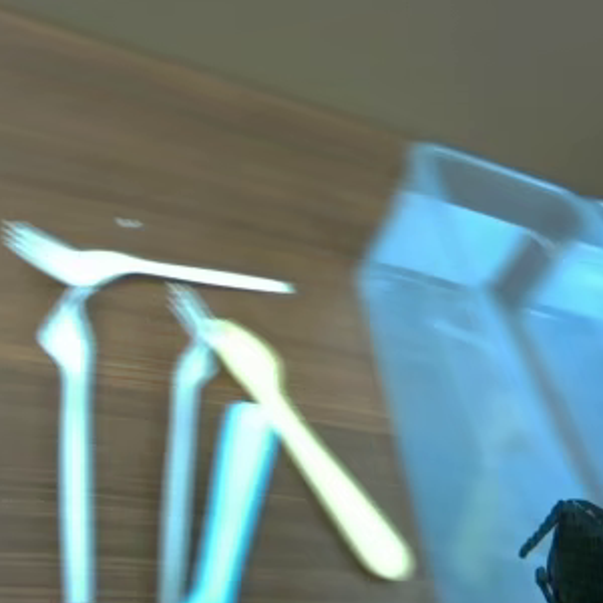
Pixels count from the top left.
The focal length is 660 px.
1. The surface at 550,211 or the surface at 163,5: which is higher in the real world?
The surface at 550,211
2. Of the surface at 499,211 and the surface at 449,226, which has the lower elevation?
The surface at 449,226
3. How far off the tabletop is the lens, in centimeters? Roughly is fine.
24 cm
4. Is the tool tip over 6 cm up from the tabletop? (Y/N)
Y
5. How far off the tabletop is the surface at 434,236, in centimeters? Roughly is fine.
4 cm
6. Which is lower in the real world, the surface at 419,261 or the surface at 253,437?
The surface at 253,437
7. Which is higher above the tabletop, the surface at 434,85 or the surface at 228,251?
The surface at 434,85
